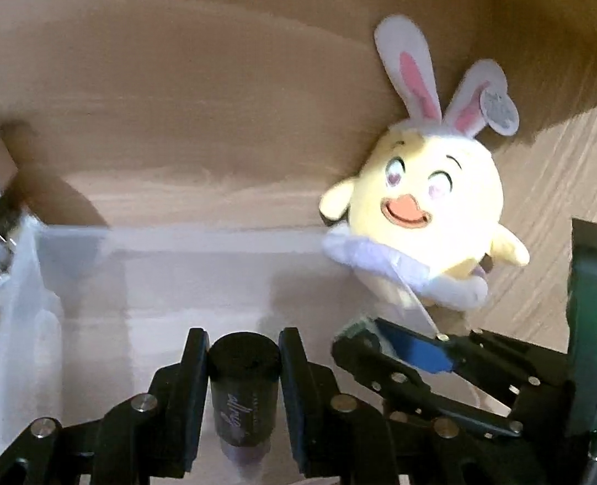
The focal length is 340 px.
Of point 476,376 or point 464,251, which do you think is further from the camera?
point 464,251

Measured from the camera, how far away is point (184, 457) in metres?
0.060

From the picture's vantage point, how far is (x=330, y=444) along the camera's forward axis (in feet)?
0.225

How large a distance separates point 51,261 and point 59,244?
1.6 cm

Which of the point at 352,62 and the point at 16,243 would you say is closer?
the point at 16,243

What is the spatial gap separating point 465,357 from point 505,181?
0.243 meters

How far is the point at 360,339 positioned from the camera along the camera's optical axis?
7.37 inches

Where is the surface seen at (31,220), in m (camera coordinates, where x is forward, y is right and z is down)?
(0.169, -0.171, -0.016)

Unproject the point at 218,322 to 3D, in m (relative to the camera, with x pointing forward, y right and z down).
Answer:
(0.247, -0.060, 0.061)

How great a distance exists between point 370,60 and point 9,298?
334mm

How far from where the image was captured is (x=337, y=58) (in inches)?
10.66

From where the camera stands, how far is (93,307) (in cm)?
20.6

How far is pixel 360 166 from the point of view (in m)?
0.375

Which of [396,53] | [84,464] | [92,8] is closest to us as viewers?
[84,464]

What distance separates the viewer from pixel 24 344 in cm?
12.3

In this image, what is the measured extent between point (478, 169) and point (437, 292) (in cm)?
11.6

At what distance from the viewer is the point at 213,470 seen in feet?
0.527
